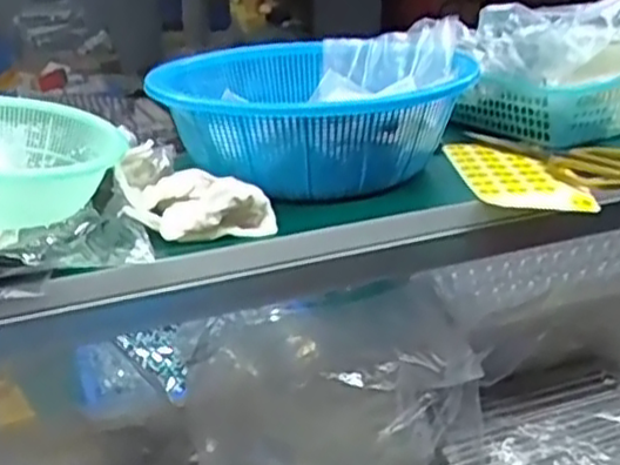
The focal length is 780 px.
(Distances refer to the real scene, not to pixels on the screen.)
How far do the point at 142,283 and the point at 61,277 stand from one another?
56mm

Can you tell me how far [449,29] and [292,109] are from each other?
0.26 metres

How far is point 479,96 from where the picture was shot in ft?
2.58

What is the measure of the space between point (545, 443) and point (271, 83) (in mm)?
460

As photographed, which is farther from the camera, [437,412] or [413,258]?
[437,412]

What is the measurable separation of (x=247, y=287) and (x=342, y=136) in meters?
0.13

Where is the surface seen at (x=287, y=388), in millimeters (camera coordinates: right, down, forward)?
(-20, 133, 667)

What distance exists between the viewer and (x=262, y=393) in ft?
2.18

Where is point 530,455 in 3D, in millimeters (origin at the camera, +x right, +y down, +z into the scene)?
(220, 223, 789)

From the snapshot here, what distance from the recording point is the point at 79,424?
0.67m

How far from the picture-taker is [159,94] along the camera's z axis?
2.068ft

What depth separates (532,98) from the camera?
740mm

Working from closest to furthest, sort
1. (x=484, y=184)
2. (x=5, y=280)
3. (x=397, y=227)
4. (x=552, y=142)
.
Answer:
1. (x=5, y=280)
2. (x=397, y=227)
3. (x=484, y=184)
4. (x=552, y=142)

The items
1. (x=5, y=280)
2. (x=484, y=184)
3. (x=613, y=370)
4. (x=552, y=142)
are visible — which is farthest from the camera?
(x=613, y=370)

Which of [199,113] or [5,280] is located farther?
[199,113]

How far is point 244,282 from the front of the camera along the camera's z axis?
56.5cm

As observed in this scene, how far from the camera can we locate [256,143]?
0.59 meters

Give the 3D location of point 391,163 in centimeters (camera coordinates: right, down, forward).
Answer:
(6.7, -5.6, 64.0)

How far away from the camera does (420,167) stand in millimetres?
684

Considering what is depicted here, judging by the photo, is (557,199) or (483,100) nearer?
(557,199)

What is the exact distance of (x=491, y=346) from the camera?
0.84 metres

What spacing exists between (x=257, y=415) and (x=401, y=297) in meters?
0.16

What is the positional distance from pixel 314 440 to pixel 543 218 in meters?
0.28
